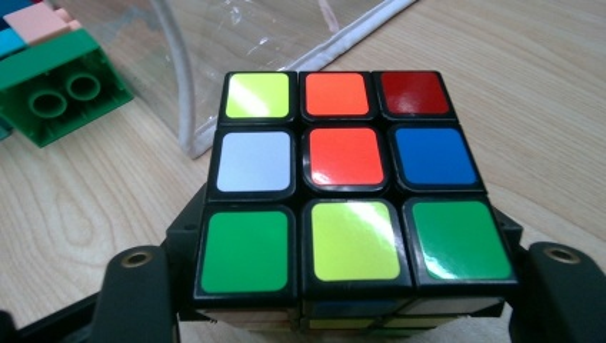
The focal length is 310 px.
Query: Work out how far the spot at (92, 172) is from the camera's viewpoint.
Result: 13.8 centimeters
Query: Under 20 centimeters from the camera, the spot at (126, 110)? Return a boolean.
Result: true
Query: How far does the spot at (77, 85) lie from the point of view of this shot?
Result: 14.8 centimeters
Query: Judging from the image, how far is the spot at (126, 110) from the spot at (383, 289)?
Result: 15.6 centimeters
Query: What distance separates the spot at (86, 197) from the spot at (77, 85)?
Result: 5.8 centimeters
